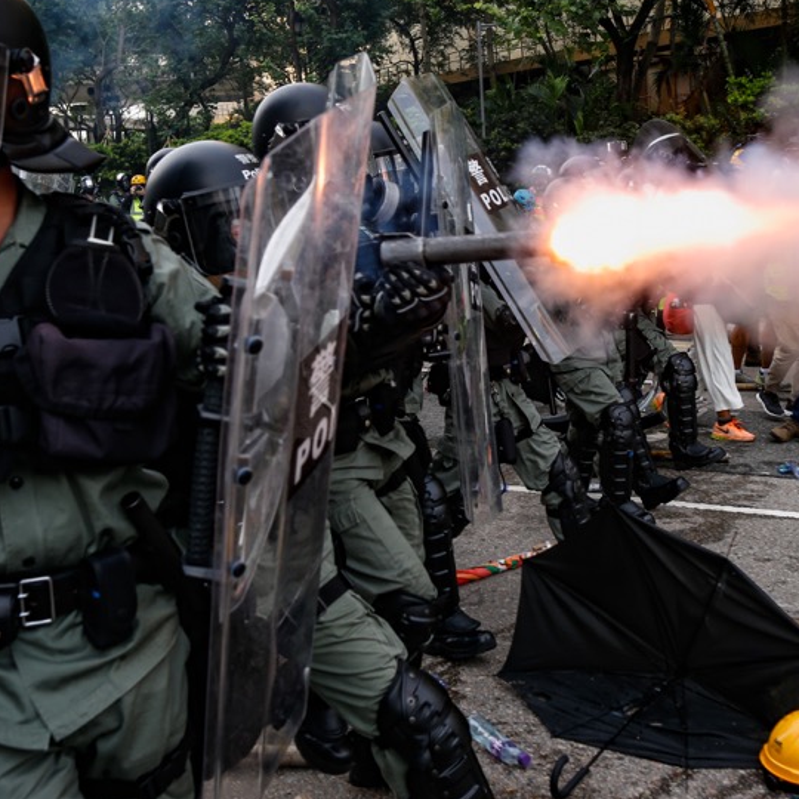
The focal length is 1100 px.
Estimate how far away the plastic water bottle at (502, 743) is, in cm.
335.8
